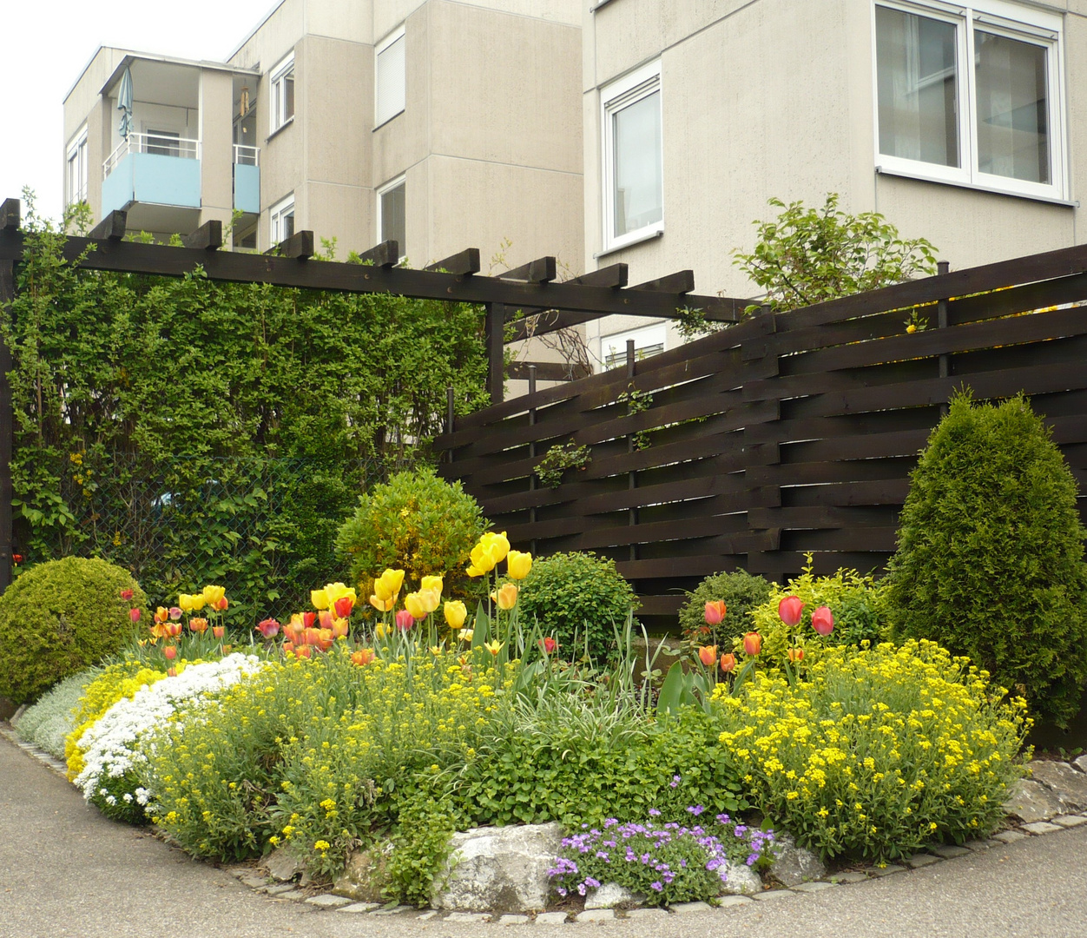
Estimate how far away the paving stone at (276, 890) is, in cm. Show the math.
Endpoints: (262, 889), (295, 885)
Physical span: about 11.5 cm
Apparent span = sqrt((295 - 262)^2 + (889 - 885)^2) = 33 px
Focal length: about 1120 px
Depth = focal length * physical span / apparent span = 1120 * 11.5 / 33 = 390.3 cm
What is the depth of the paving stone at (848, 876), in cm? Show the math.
Endpoints: (828, 879), (868, 875)
Physical span: about 13.5 cm
Apparent span = sqrt((868 - 828)^2 + (879 - 875)^2) = 40 px
Depth = focal length * physical span / apparent span = 1120 * 13.5 / 40 = 378.0 cm
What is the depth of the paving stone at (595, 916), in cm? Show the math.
Endpoints: (575, 917), (614, 914)
Physical span: about 12.6 cm
Apparent span = sqrt((614 - 575)^2 + (917 - 914)^2) = 39 px
Depth = focal length * physical span / apparent span = 1120 * 12.6 / 39 = 361.8 cm
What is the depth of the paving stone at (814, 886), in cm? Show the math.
Endpoints: (792, 889), (836, 883)
Physical span: about 14.7 cm
Apparent span = sqrt((836 - 792)^2 + (889 - 883)^2) = 44 px
Depth = focal length * physical span / apparent span = 1120 * 14.7 / 44 = 374.2 cm
